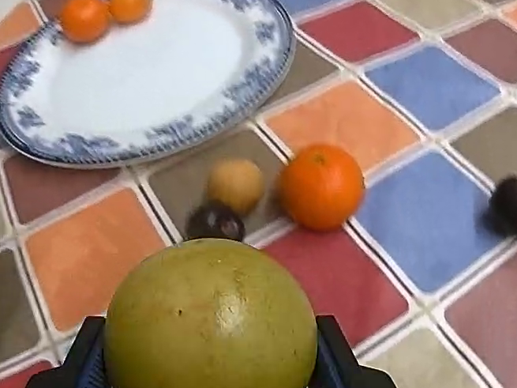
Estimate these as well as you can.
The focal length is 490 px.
In the camera image, is it false that the orange at (322, 182) isn't on the large green-yellow fruit at (208, 329)'s left?
Options: no | yes
no
From the camera's view, does putting your hand on the right side of the large green-yellow fruit at (208, 329) and pushing move the large green-yellow fruit at (208, 329) toward the orange at (322, 182)?
Options: yes | no
no
If the orange at (322, 182) and the large green-yellow fruit at (208, 329) were towed in a line straight toward the camera, would the large green-yellow fruit at (208, 329) be in front?
Options: no | yes
yes
If you swept your eyes up from the bottom edge of the picture, which of the large green-yellow fruit at (208, 329) or the orange at (322, 182) would you come to first?
Options: the orange | the large green-yellow fruit
the large green-yellow fruit
